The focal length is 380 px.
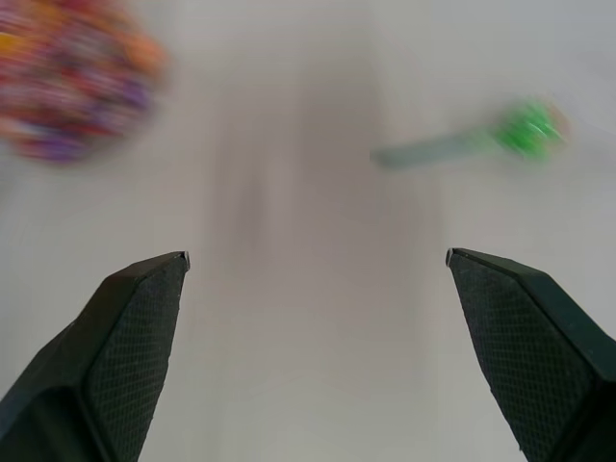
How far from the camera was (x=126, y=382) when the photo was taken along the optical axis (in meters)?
0.066

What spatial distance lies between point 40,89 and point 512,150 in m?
0.259

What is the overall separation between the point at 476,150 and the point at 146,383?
0.192 m

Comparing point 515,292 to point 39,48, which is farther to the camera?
point 39,48

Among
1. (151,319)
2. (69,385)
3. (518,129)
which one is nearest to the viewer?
(69,385)

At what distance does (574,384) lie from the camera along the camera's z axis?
0.059 m

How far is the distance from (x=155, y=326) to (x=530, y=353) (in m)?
0.073

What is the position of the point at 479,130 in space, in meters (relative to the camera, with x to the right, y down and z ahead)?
(0.099, -0.054, 0.206)

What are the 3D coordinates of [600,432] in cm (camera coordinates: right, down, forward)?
(4.6, 3.1, 5.6)

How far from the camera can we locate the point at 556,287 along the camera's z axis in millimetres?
71

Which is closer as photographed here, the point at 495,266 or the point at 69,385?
the point at 69,385

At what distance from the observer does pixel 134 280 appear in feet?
0.241

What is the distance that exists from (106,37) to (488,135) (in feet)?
0.731

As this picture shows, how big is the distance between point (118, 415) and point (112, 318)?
0.054ft

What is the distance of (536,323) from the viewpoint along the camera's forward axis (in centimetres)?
6.6

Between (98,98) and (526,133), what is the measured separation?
0.247 meters

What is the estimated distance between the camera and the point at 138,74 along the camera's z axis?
24.3 cm

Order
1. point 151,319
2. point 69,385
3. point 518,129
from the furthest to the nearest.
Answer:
1. point 518,129
2. point 151,319
3. point 69,385

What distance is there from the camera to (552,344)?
63 millimetres

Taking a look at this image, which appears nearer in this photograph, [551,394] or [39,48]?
[551,394]

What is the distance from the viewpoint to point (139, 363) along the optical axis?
0.231ft

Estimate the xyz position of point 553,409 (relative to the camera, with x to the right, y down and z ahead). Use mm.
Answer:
(43, 30, 62)

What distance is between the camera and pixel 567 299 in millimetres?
68
